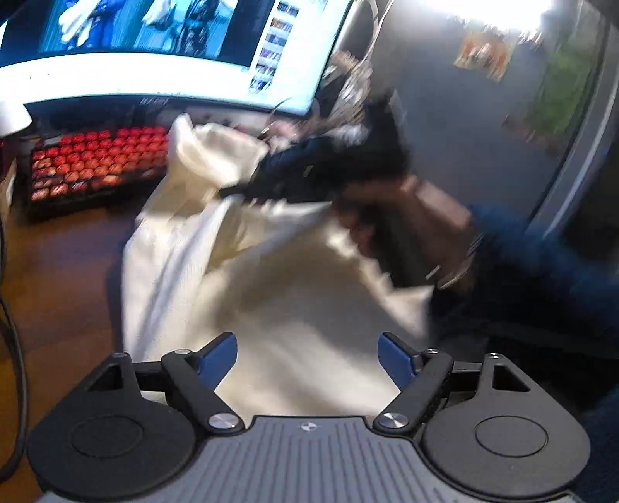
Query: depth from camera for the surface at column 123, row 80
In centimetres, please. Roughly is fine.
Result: About 25 centimetres
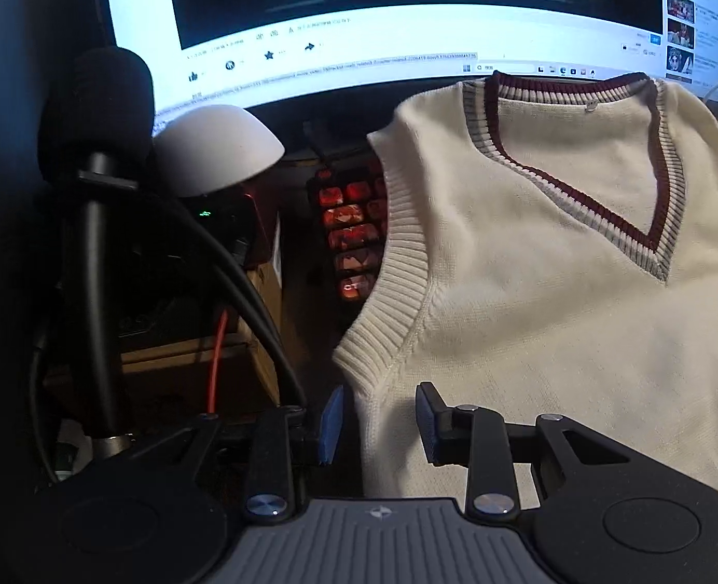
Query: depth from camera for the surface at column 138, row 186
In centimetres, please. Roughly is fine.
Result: About 15 centimetres
